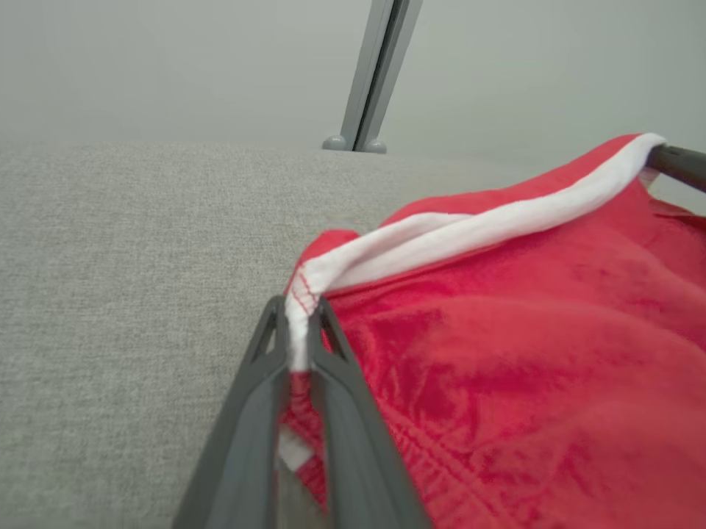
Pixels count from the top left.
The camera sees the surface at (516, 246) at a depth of 7.2 in.
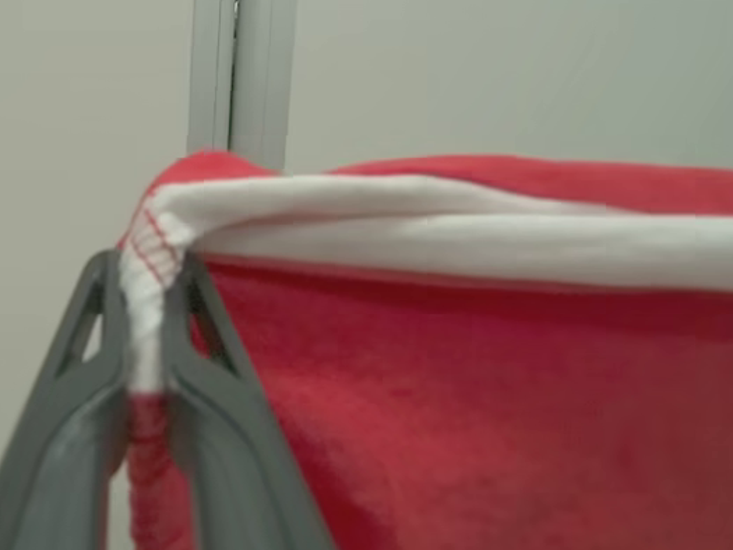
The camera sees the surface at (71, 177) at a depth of 15.8 in.
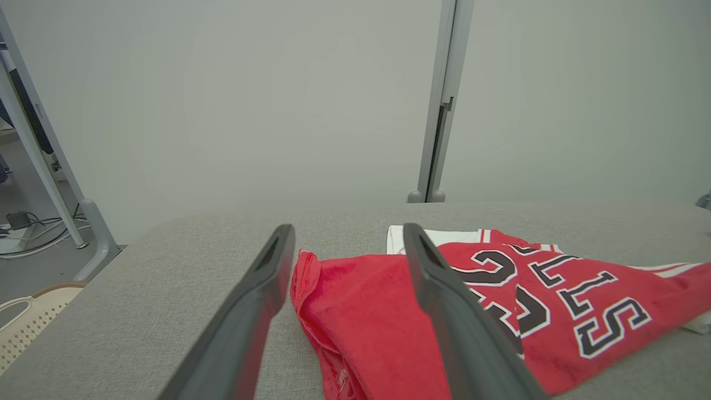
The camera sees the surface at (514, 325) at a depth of 7.7 in.
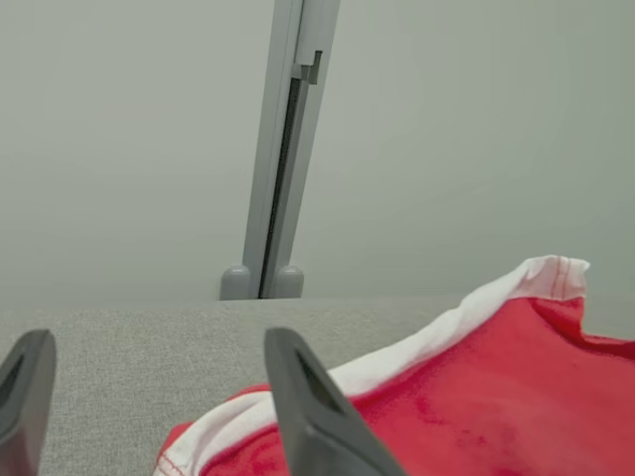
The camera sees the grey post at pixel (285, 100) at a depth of 25.5 in.
